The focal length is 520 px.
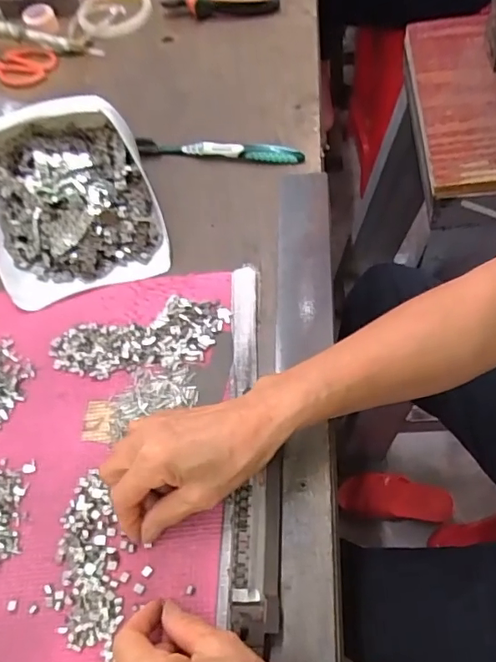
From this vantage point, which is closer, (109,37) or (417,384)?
(417,384)

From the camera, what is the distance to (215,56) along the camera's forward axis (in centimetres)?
70.2

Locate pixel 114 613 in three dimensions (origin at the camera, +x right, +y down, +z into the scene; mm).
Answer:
(-88, 193, 344)

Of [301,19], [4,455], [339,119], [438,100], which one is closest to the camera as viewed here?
[4,455]

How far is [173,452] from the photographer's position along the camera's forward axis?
1.065 ft

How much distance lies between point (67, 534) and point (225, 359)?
0.178 metres

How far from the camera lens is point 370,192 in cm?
92.9

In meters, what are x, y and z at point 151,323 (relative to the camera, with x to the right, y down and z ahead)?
(-0.080, -0.002, 0.477)

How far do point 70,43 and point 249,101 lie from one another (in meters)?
0.281

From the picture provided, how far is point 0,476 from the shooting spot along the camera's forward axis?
41.7 centimetres

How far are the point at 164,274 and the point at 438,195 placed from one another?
30.8cm

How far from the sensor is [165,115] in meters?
0.703

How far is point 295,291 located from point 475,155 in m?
0.282

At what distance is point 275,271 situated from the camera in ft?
1.634

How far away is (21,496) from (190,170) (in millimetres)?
369

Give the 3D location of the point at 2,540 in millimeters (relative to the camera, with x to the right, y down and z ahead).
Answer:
(-176, 155, 390)

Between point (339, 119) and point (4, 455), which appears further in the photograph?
point (339, 119)

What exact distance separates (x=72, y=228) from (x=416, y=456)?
82.3 centimetres

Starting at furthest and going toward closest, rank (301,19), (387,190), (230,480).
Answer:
(387,190), (301,19), (230,480)

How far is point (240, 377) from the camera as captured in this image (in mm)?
430

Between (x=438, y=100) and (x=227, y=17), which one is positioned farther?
(x=227, y=17)

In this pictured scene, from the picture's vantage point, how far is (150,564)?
359mm

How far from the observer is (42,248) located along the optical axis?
1.741 feet
